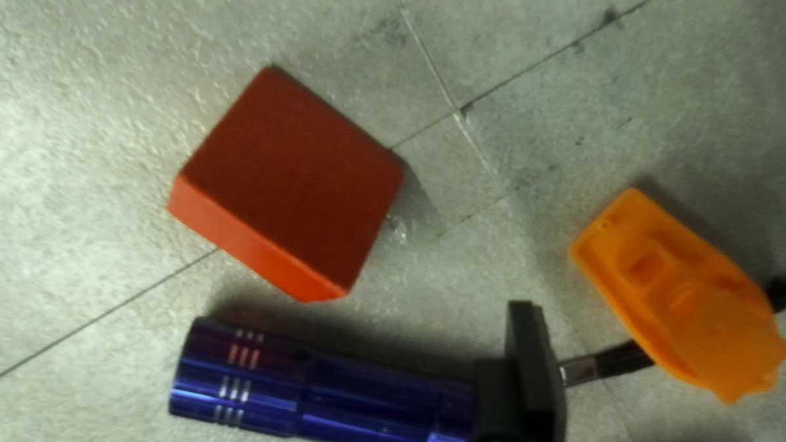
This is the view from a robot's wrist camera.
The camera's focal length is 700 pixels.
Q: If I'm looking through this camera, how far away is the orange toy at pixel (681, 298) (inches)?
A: approx. 6.1 in
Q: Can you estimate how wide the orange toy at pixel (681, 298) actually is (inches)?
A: approx. 1.1 in
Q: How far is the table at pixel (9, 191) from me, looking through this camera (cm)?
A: approx. 16.3 cm
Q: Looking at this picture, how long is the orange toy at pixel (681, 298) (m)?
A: approx. 0.058 m
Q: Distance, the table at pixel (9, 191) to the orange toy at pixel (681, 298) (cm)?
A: approx. 15.6 cm
